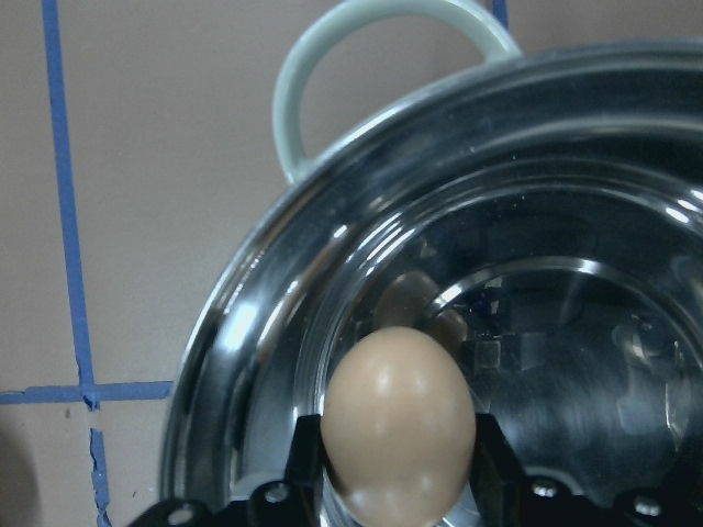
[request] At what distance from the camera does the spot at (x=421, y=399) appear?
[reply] 0.131 metres.
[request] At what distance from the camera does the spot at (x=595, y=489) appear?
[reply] 0.202 metres.
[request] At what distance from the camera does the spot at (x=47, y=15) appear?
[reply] 0.285 metres.
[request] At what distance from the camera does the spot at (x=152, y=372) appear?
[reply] 0.286 metres.
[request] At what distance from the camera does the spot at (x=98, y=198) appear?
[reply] 0.286 metres.
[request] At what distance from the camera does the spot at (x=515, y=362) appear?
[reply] 0.209 metres.
